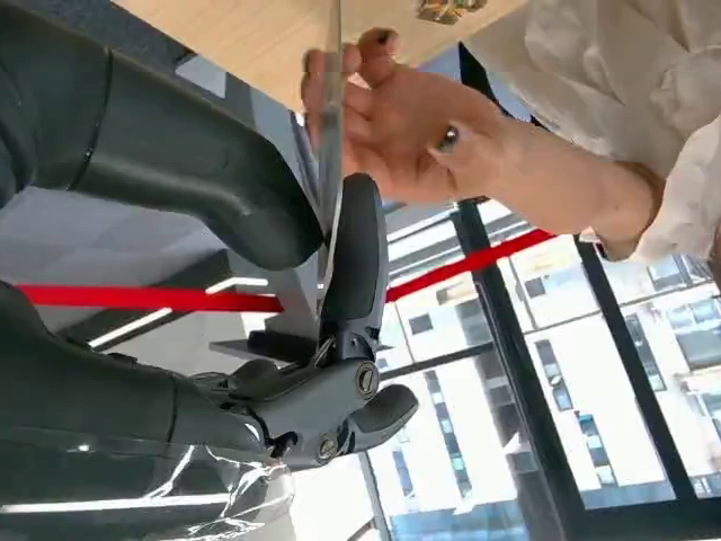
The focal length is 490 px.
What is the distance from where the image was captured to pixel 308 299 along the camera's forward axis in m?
1.265

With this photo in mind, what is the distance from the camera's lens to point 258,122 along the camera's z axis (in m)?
1.417

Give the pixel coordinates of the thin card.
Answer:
(330,148)

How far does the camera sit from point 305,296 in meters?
1.264

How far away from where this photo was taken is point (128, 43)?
133.3 centimetres

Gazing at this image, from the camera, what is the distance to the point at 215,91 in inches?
62.50
